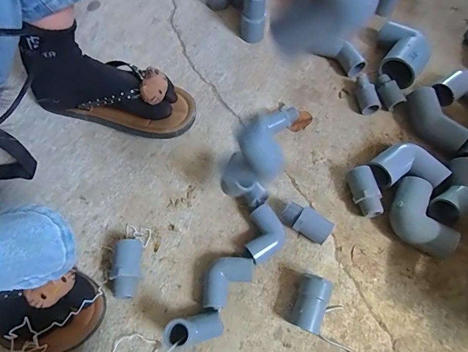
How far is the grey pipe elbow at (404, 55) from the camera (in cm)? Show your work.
Opposite edges: (403, 25), (403, 88)
True size ≈ 10.2 cm
Apparent size = 88 - 25 = 63 px
Focal length ≈ 350 px
Depth = focal length * true size / apparent size = 350 * 10.2 / 63 = 56.7 cm
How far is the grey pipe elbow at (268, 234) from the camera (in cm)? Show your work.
Opposite edges: (251, 213), (276, 251)
True size ≈ 5.7 cm
Apparent size = sqrt((276 - 251)^2 + (251 - 213)^2) = 45 px
Depth = focal length * true size / apparent size = 350 * 5.7 / 45 = 44.3 cm
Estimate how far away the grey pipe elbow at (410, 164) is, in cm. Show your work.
Opposite edges: (370, 163), (443, 164)
True size ≈ 9.9 cm
Apparent size = sqrt((443 - 370)^2 + (164 - 163)^2) = 73 px
Depth = focal length * true size / apparent size = 350 * 9.9 / 73 = 47.5 cm
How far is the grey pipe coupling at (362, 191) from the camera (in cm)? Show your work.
Opposite edges: (355, 167), (375, 216)
True size ≈ 7.1 cm
Apparent size = sqrt((375 - 355)^2 + (216 - 167)^2) = 53 px
Depth = focal length * true size / apparent size = 350 * 7.1 / 53 = 46.9 cm
